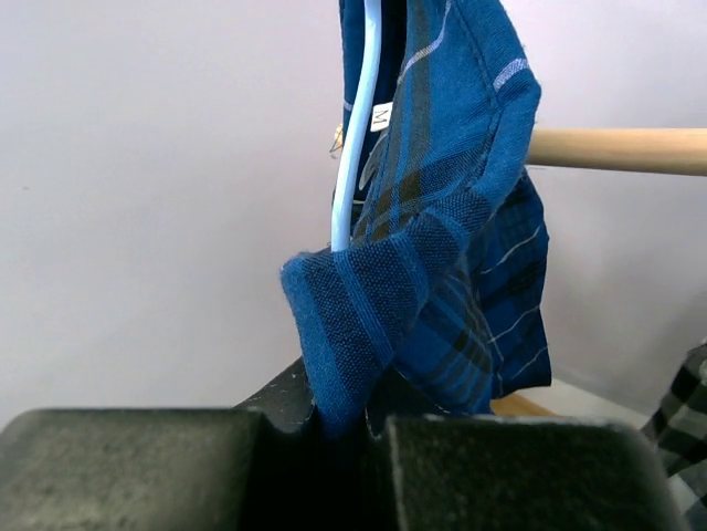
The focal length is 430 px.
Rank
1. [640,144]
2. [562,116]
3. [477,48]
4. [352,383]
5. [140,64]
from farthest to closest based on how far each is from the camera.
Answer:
1. [562,116]
2. [140,64]
3. [640,144]
4. [477,48]
5. [352,383]

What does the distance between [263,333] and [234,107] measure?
1.104ft

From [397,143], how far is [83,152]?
473 mm

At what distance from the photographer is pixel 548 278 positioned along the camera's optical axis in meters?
0.763

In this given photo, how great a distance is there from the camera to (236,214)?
24.05 inches

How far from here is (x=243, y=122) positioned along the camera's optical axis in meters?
0.587

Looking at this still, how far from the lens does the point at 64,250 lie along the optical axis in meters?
0.481

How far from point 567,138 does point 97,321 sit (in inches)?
21.02

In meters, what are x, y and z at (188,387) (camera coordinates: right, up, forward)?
(-0.240, -0.172, 0.628)

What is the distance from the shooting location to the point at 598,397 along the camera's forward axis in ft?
2.568

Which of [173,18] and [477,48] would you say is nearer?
[477,48]

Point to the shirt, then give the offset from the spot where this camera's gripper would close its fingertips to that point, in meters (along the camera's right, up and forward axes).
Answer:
[442,254], offset (0.022, 0.023, -0.062)

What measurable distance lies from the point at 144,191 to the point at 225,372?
29.1 centimetres

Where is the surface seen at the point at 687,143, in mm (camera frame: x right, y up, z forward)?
(202, 76, 259)

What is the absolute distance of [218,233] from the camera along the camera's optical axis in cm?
60.0

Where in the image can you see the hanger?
(351, 144)

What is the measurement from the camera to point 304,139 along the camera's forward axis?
65.6 cm

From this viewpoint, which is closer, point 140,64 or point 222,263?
point 140,64

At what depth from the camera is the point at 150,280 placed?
553 millimetres
